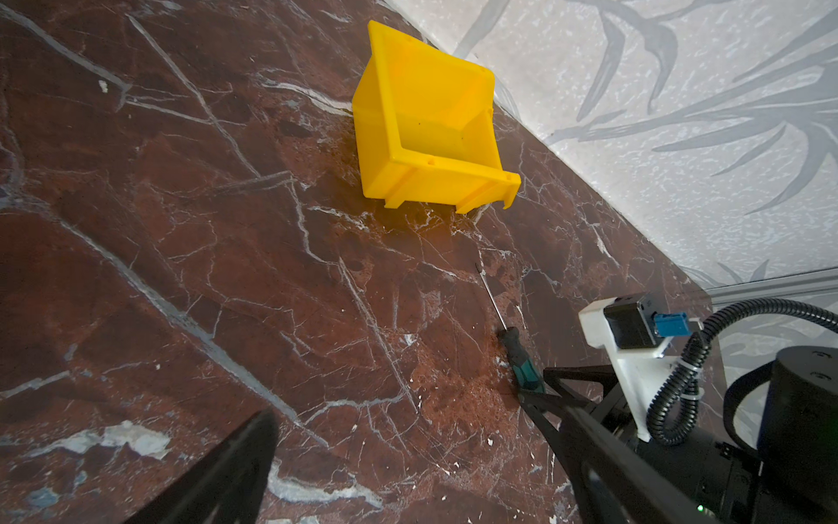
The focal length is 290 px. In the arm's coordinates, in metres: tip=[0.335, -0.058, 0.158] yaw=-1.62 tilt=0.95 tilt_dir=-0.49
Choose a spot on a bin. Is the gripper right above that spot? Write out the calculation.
Bin: pixel (421, 181)
Spot straight below the gripper: (308, 402)
Offset right in the picture ≈ 0.065 m
Offset up in the picture ≈ 0.166 m
Picture right, in the arm's axes = (cos(yaw), sin(yaw)) = (cos(-1.62), sin(-1.62)) = (-0.049, -0.999)
Picture up, in the arm's axes = (-sin(yaw), cos(yaw)) = (0.999, -0.049)
Move = offset right * picture right + offset up * picture up = 0.065 * (-0.049, -0.999) + 0.166 * (0.999, -0.049) = (0.163, -0.073) m
Target = tip + move = (0.335, -0.058) + (0.163, -0.073) = (0.498, -0.131) m
Distance to move = sqrt(0.163^2 + (-0.073)^2) = 0.179 m
Lined up (within 0.02 m)? 0.179 >= 0.02, so no
